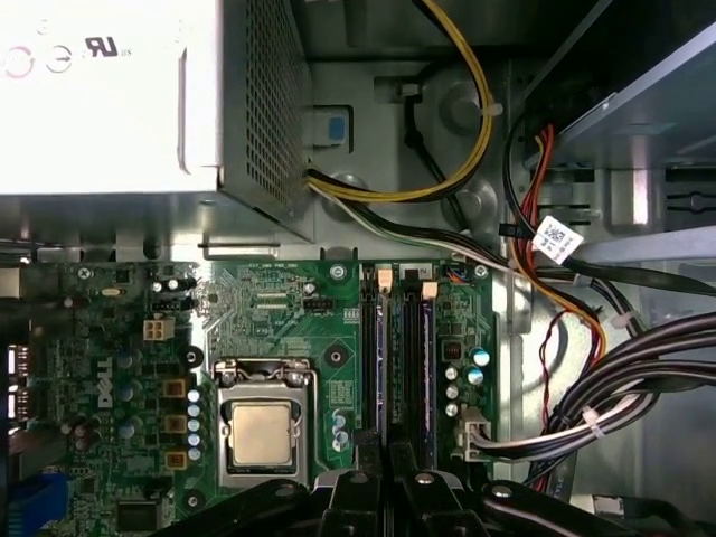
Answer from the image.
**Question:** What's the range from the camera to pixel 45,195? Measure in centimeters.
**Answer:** It's 8.9 cm away.

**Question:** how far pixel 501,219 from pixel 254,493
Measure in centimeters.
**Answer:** approx 18.6 cm

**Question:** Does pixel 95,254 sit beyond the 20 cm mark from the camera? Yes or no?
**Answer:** yes

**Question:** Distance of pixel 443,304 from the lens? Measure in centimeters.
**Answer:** 22.5 cm, roughly.

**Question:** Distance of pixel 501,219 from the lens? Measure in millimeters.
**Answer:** It's 235 mm away.

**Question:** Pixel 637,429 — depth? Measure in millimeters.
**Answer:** About 240 mm from the camera.

